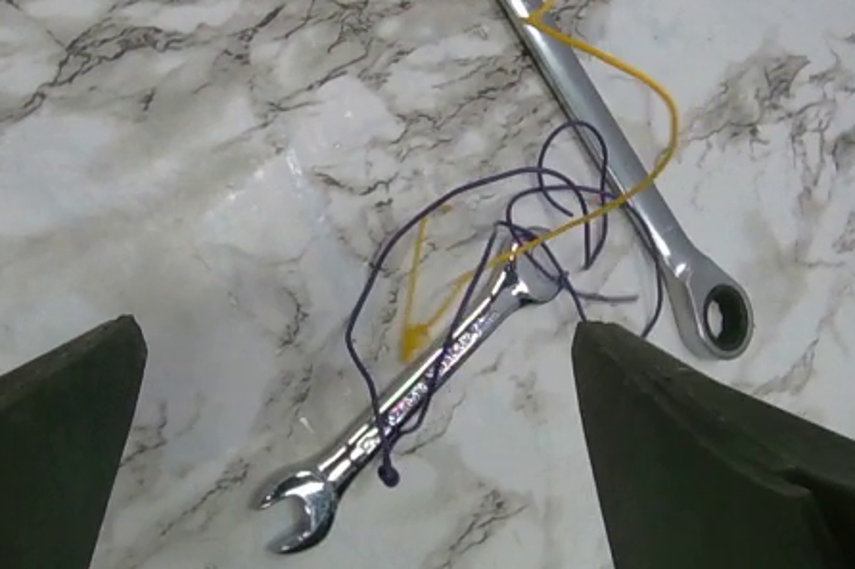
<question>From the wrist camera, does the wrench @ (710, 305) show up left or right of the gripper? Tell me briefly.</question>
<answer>Relative to my fingers, the wrench @ (710, 305) is on my right.</answer>
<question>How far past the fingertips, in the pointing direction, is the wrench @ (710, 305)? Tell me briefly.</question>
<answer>The gripper's remaining advance to be level with the wrench @ (710, 305) is 11.2 cm.</answer>
